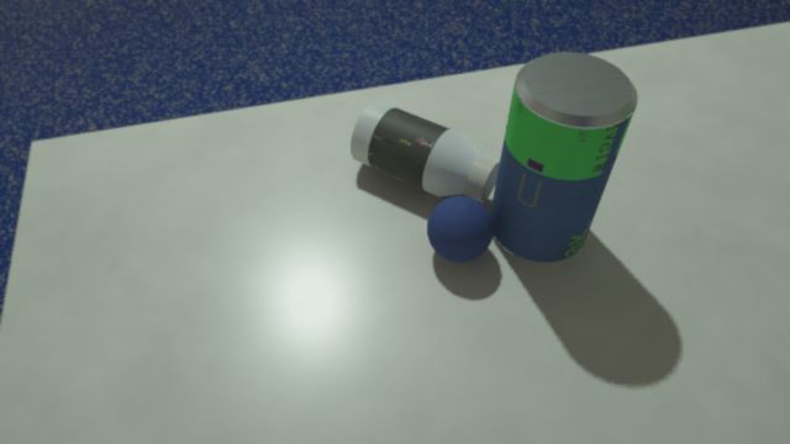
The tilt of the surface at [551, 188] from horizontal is 90°.
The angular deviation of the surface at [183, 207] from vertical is 90°.
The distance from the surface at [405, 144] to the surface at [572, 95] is 13cm.
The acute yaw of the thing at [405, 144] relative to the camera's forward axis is 59°.
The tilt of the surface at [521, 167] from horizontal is 90°.
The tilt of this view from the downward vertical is 41°.
